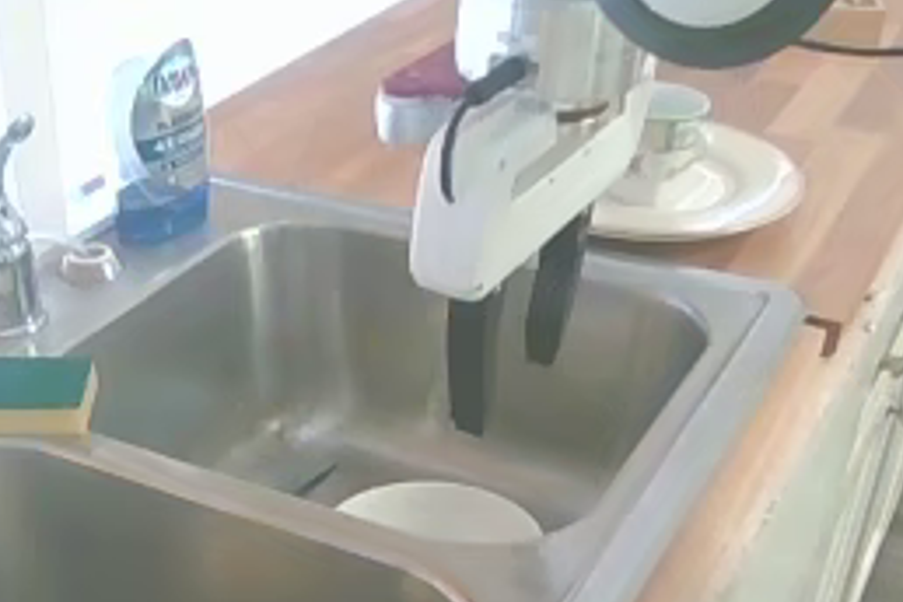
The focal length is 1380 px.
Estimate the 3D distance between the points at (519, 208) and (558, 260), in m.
0.117
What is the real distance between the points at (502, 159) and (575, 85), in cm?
5.4
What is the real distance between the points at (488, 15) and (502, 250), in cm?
10.4
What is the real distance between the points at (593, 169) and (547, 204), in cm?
5.6
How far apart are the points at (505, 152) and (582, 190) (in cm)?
11.3
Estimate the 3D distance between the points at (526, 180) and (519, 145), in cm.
3.0
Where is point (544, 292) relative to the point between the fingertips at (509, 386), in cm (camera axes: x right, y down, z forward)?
2.0, -5.2, 0.7
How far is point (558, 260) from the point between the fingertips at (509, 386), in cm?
7.3
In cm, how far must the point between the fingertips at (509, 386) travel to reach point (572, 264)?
7.4
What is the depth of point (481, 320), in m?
0.672
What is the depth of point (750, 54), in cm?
50.5
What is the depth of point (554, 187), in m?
0.667
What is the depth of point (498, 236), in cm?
62.6
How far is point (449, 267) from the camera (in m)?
0.620
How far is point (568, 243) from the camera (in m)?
0.738
